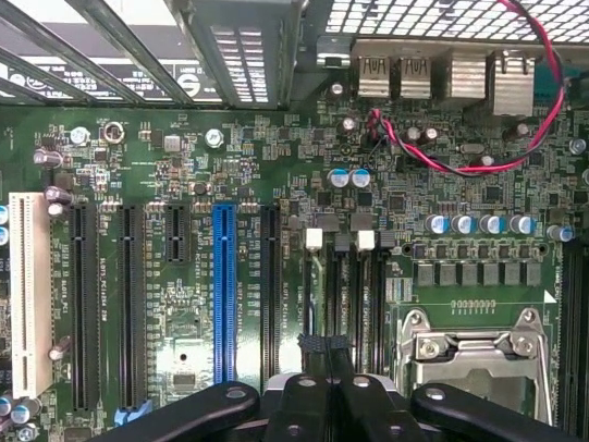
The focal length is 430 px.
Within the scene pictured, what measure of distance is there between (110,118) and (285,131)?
0.254 ft

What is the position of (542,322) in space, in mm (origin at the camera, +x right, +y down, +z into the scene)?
(120, 49, 203)

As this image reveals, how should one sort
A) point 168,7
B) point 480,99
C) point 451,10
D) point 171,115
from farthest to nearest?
point 171,115 → point 480,99 → point 451,10 → point 168,7

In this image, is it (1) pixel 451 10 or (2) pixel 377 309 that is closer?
(1) pixel 451 10

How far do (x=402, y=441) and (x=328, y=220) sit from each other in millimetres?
120

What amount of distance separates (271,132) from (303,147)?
0.052 feet

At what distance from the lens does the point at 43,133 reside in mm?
189

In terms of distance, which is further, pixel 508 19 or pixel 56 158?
pixel 56 158

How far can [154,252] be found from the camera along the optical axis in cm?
19.4

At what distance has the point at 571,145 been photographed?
19.8cm

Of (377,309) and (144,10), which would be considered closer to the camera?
(144,10)

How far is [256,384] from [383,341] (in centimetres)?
6.2

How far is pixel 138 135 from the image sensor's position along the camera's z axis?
191 mm

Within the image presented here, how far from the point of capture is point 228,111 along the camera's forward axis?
19.2cm

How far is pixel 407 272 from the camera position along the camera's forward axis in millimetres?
199

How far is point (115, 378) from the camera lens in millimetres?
196

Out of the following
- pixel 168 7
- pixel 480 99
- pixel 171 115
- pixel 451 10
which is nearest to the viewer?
pixel 168 7

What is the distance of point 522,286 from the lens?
0.662 feet

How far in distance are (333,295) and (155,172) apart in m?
0.097

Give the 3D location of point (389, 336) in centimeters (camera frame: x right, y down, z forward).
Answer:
(4.4, 5.4, 19.9)

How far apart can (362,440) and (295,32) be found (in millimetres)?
93

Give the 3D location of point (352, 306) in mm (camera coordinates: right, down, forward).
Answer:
(27, 39, 197)

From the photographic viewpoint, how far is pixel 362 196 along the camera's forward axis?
0.640 ft
